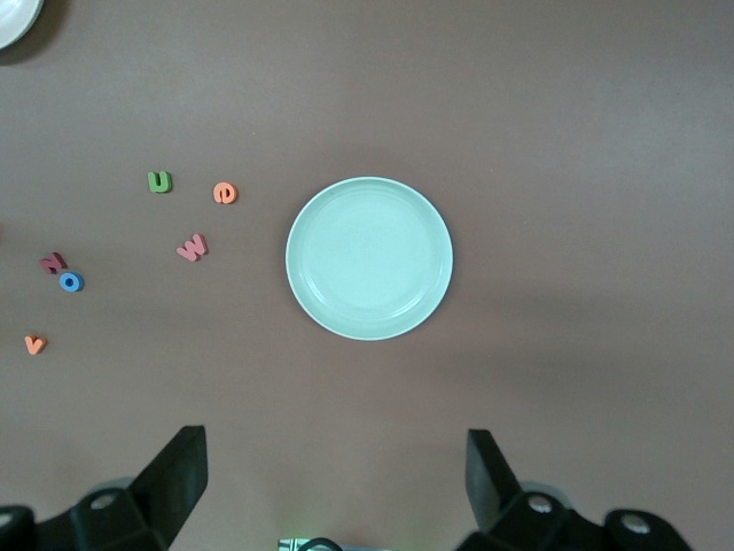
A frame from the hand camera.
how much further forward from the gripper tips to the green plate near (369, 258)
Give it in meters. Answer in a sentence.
Measured along the approach axis, the fingertips are short of the green plate near (369, 258) by 0.393 m.
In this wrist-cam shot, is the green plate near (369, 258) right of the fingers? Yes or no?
Yes
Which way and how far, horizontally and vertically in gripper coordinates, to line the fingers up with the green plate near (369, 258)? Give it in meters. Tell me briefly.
Move the gripper 0.015 m right and 0.037 m up.
